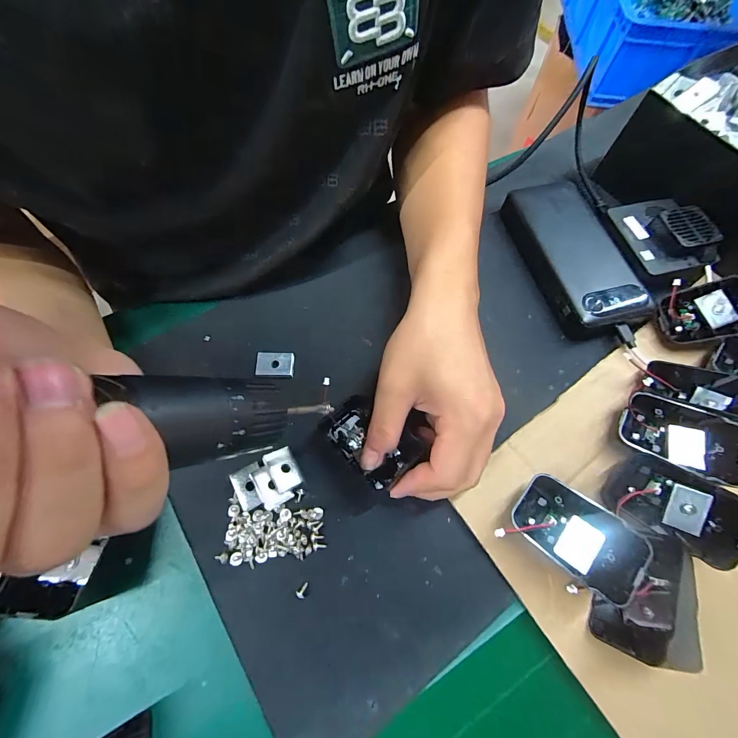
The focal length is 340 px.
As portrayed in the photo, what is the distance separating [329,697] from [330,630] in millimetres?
31

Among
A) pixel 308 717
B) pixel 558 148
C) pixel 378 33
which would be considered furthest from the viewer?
pixel 558 148

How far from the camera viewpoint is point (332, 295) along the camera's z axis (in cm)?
31.0

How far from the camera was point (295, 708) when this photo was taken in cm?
19.2

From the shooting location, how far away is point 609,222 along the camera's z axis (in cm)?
32.2

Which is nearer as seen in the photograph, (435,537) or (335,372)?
(435,537)

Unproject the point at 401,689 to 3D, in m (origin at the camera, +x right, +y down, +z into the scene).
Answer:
(0.019, 0.183, 0.196)

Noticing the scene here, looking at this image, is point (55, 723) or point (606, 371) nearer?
point (55, 723)

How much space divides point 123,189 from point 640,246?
0.396 meters

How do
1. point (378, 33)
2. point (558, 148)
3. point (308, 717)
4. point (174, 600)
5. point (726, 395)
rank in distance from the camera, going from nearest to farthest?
1. point (378, 33)
2. point (308, 717)
3. point (174, 600)
4. point (726, 395)
5. point (558, 148)

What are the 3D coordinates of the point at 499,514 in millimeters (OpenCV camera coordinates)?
(87, 97, 229)

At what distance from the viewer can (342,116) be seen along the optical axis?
20.2cm

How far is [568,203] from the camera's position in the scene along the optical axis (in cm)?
32.7

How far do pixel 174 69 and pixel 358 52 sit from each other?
8.8 cm

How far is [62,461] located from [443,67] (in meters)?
0.295

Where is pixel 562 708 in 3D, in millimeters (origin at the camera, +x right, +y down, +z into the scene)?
(114, 201, 204)

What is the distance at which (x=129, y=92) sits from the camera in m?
0.156

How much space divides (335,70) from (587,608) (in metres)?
0.340

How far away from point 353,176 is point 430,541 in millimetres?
253

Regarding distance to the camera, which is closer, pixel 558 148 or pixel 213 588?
pixel 213 588

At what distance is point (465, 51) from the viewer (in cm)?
22.8

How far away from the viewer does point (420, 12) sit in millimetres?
171

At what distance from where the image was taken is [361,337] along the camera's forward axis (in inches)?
11.62
